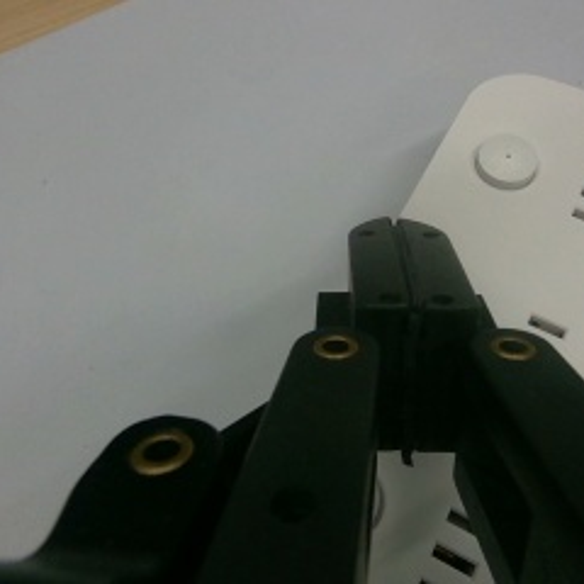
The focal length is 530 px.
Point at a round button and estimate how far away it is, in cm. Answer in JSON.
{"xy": [507, 156], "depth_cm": 12.8}
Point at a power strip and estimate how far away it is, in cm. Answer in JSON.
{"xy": [577, 191], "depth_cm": 12.5}
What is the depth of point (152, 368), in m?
0.139
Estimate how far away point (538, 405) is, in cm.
6.6
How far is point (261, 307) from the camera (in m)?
0.146
